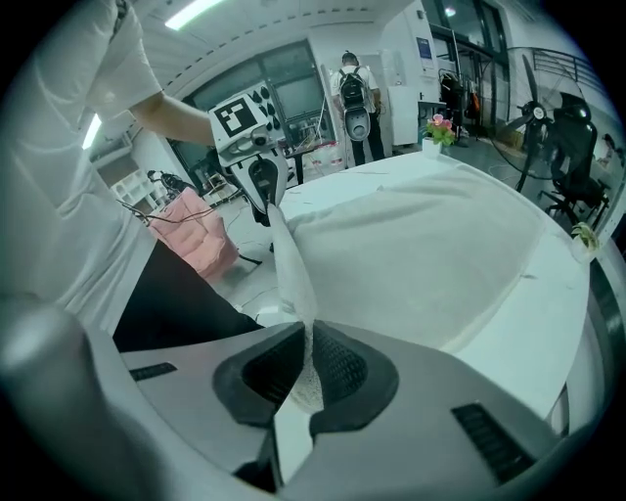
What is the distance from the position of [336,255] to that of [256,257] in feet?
4.350

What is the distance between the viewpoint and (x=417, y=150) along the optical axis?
1.801 m

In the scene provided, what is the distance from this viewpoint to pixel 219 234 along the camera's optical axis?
1.025m

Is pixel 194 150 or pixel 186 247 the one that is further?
pixel 194 150

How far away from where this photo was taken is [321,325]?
9.9 cm

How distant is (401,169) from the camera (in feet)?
1.256

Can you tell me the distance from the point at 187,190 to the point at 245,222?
3.065 feet

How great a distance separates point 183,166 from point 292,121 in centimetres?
270.2

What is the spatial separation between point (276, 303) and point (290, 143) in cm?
296.0

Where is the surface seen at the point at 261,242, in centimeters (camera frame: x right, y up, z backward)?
(-54.5, 6.3, -157.3)

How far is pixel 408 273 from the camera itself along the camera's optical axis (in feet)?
0.579

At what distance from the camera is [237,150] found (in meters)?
0.203

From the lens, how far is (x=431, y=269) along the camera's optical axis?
0.557 ft

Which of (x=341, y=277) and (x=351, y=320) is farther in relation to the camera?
(x=341, y=277)

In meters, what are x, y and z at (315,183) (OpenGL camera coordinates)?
(0.012, 0.202, -0.442)

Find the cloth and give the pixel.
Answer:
(289, 263)

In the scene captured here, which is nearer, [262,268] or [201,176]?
[262,268]

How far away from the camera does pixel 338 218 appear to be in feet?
0.940
